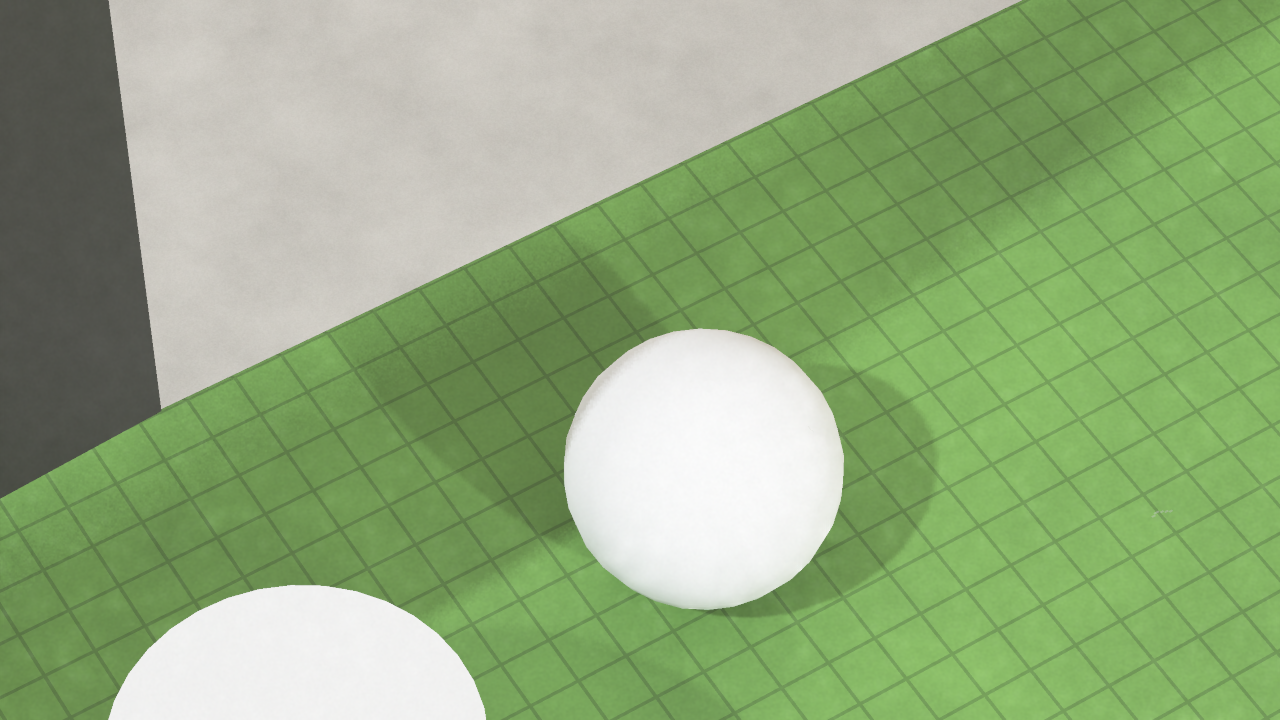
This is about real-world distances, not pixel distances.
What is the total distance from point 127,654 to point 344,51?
1.010 m

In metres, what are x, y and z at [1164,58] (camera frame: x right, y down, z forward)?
(0.102, -0.058, 0.742)

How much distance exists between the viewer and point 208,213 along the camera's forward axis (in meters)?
1.594

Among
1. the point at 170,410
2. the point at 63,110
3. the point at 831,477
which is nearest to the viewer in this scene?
the point at 63,110

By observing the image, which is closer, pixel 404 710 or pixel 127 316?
pixel 404 710

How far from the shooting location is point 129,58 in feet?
5.390

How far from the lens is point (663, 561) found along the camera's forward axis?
63.5 cm

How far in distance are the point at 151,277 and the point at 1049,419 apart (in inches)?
36.46

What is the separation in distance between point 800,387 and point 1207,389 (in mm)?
93

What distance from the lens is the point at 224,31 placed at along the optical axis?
5.425 ft

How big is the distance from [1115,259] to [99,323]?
24.9 centimetres

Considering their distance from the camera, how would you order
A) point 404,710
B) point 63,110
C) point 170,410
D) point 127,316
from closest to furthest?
point 404,710
point 63,110
point 127,316
point 170,410

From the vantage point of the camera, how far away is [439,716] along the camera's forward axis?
30.0cm

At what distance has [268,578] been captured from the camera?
665mm

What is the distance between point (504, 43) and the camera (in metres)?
1.653

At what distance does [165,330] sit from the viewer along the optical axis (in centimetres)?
155.7

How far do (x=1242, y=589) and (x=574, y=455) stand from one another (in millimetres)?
122

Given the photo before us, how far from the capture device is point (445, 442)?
2.243 ft

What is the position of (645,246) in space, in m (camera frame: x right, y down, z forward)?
(0.001, -0.021, 0.711)

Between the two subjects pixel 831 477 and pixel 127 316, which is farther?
pixel 831 477

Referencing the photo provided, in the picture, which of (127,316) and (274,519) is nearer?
(127,316)

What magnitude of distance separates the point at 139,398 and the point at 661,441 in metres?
0.115

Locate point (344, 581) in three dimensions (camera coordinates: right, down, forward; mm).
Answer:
(-51, 38, 665)
